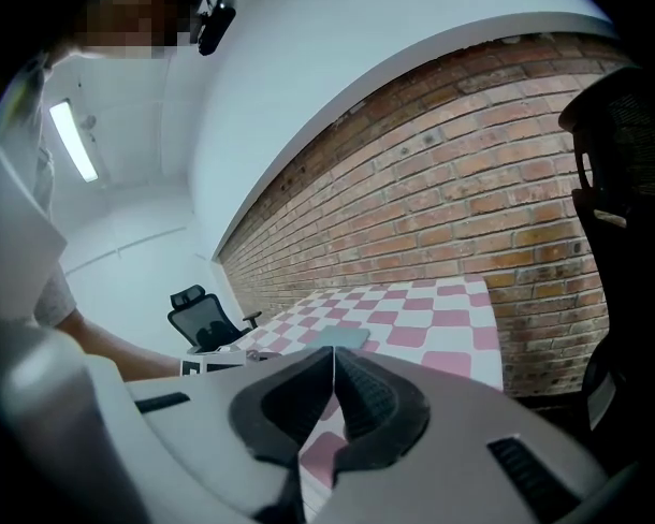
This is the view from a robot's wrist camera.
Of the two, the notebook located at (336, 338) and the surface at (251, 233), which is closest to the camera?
It's the notebook located at (336, 338).
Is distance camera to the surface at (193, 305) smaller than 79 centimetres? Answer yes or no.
no
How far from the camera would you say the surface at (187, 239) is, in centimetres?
226.5 centimetres.
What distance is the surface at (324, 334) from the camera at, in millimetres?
That's 429 millimetres.
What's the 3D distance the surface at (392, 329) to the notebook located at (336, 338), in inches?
About 5.6 inches.
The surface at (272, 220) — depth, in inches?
41.1 inches or so.
